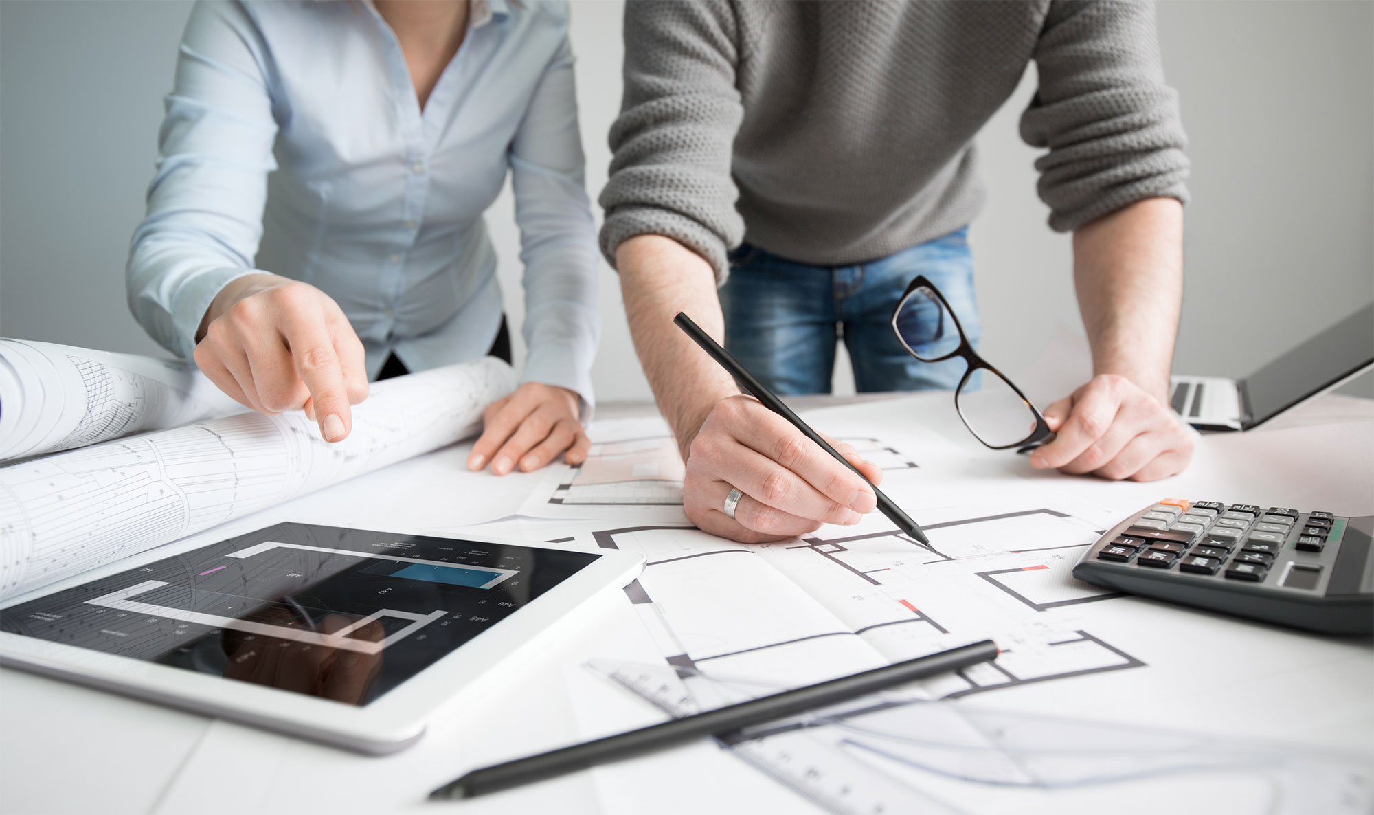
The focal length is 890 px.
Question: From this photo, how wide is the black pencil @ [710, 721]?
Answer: 0.6 cm

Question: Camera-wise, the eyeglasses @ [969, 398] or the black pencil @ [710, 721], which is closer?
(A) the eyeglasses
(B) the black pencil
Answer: (B) the black pencil

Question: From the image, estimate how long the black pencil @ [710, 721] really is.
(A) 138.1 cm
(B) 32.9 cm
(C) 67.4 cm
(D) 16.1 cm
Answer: (D) 16.1 cm

